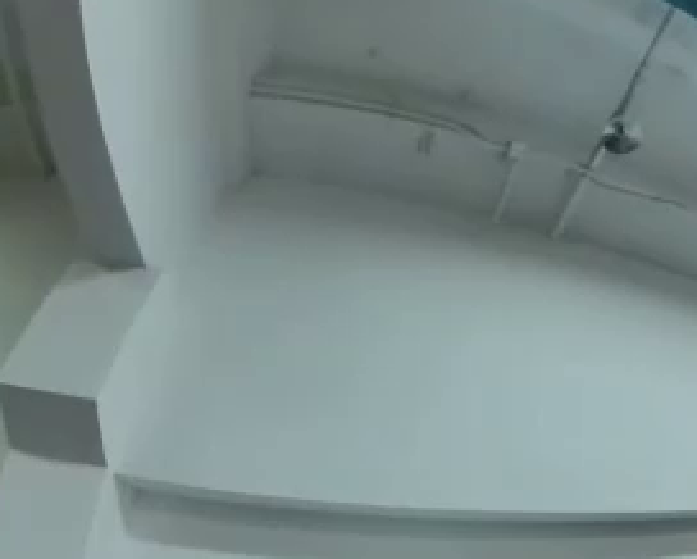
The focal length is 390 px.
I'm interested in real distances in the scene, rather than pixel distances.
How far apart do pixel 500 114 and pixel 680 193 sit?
1180 mm

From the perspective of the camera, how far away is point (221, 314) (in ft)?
4.94

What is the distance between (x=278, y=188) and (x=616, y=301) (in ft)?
6.14

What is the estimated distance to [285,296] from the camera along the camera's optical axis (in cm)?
158.1

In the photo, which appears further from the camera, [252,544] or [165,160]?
[165,160]

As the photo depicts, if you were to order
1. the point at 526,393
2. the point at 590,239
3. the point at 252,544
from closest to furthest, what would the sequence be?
1. the point at 252,544
2. the point at 526,393
3. the point at 590,239

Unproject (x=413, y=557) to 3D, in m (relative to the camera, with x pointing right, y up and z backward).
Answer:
(0.151, -0.835, -0.975)

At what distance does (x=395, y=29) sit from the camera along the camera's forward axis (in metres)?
1.89

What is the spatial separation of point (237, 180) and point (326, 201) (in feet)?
1.60

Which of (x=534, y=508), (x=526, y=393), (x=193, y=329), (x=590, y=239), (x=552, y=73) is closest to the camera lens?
(x=534, y=508)

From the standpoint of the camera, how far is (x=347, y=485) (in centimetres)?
101.8

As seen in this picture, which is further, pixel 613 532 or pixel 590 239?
pixel 590 239

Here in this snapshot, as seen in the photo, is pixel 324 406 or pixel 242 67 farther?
pixel 242 67

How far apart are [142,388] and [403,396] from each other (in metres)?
0.85

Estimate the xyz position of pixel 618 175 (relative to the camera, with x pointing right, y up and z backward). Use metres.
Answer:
(1.382, 0.646, -1.789)

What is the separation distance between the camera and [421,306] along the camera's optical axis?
1.57m

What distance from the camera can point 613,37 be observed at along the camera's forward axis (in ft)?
5.18

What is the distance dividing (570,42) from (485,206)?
96.2 centimetres

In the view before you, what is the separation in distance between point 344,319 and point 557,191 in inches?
53.26

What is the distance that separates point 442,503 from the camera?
96.4 cm

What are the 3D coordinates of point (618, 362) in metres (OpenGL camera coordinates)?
(1.161, -0.319, -1.385)

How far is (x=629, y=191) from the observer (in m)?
1.70

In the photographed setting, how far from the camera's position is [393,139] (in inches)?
79.07
